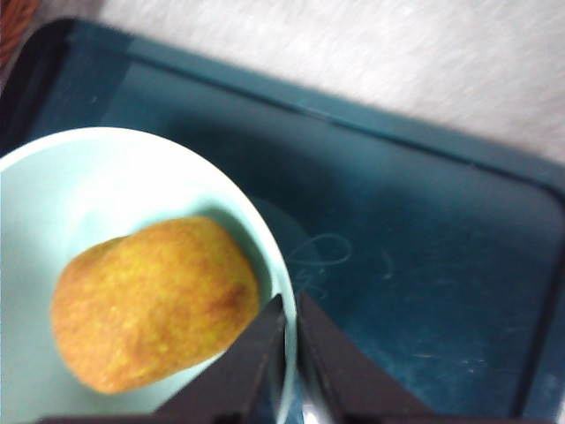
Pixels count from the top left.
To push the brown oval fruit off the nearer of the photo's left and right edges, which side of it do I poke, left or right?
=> Right
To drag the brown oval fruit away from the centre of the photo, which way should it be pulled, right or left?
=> Left
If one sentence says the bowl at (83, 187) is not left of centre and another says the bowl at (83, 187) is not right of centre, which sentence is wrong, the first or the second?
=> The first
